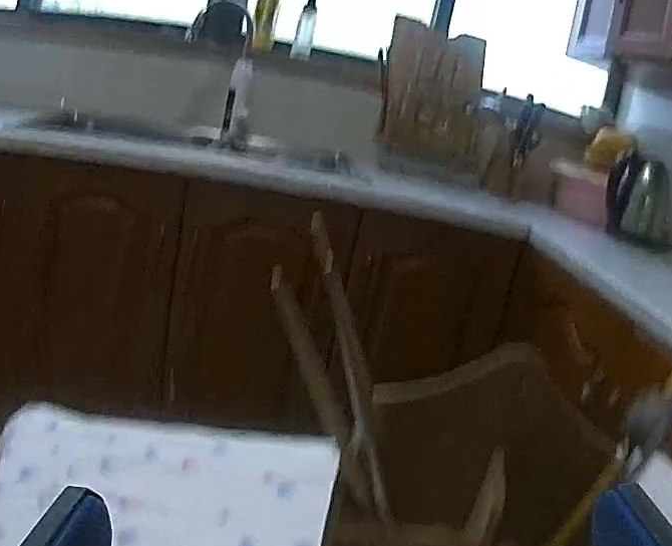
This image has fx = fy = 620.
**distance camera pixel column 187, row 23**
155.1 cm

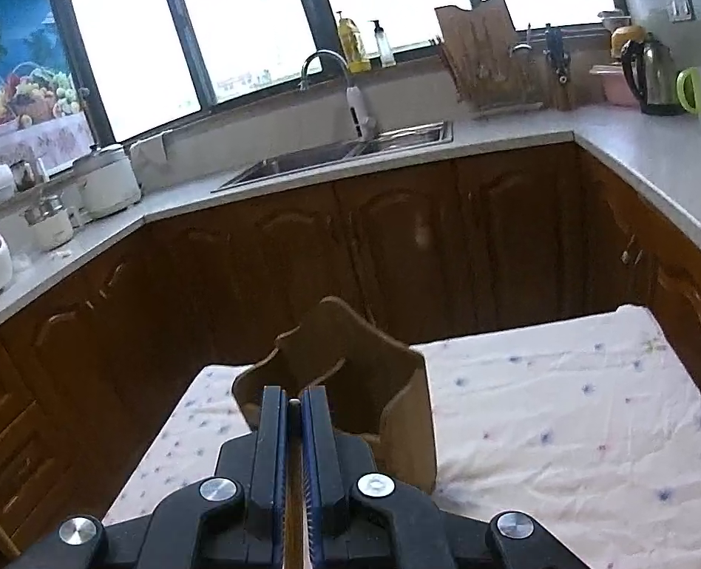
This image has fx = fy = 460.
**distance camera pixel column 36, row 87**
150.2 cm

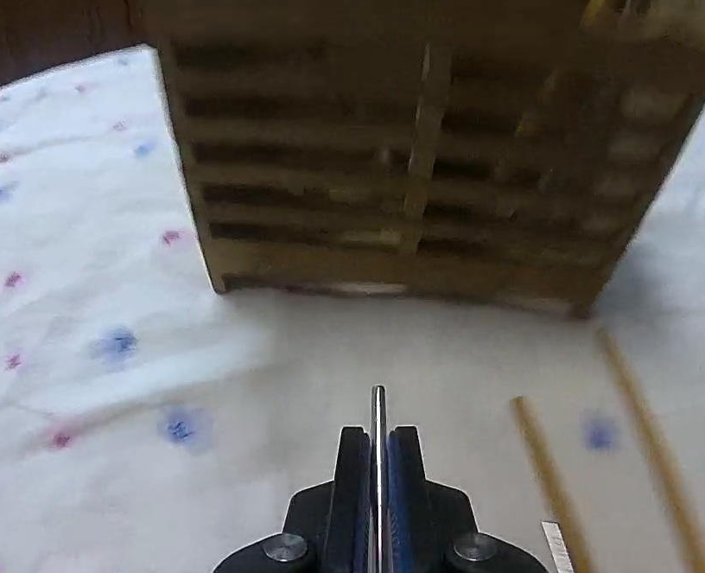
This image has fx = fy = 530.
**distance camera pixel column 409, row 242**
18.2 cm

